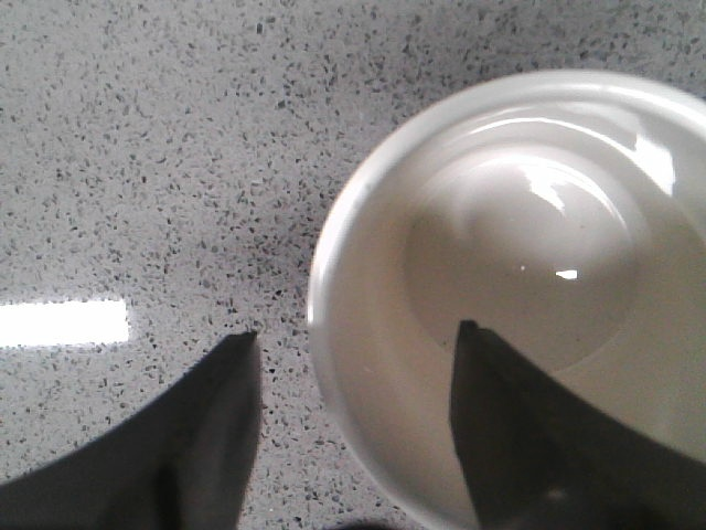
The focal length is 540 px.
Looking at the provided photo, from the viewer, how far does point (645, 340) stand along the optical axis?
17.7cm

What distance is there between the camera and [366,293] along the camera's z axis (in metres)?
0.166

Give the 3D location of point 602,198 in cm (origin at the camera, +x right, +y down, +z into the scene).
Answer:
(8.1, -1.4, 17.6)

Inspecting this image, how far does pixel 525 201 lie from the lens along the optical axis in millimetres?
182

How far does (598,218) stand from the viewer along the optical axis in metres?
0.178

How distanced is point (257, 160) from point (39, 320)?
0.118m

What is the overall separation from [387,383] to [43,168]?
0.167 meters

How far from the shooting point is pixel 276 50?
19.7 cm

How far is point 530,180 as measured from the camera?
18.1cm

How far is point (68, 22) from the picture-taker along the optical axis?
21.4 centimetres

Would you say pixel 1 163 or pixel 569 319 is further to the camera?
pixel 1 163

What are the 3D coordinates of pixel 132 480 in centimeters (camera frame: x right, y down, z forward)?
(-2.6, 2.9, 6.5)

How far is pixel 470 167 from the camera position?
0.599ft

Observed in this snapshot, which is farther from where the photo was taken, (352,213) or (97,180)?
(97,180)

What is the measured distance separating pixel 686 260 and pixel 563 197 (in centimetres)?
4.3

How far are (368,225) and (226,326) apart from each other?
0.289ft

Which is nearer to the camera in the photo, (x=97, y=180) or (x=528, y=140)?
(x=528, y=140)

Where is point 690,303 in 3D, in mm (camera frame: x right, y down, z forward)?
(107, 20, 175)

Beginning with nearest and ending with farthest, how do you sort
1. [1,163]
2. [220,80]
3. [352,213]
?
[352,213] → [220,80] → [1,163]

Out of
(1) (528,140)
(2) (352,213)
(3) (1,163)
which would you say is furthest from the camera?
(3) (1,163)

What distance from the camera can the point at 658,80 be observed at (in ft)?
0.563

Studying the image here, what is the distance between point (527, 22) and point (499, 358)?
0.125 meters

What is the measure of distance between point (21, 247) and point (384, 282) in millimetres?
156
